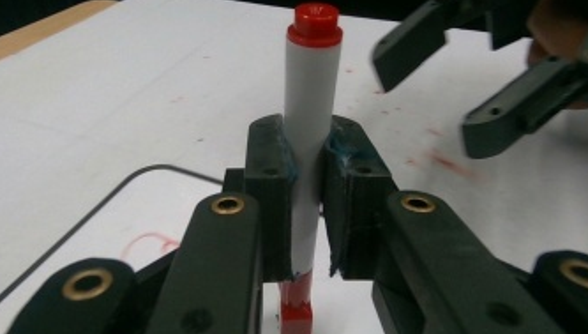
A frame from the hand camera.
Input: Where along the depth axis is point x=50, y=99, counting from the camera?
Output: 283 mm
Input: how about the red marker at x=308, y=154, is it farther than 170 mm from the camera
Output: nope
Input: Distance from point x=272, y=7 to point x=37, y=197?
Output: 330 mm
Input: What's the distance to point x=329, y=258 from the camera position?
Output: 176 mm
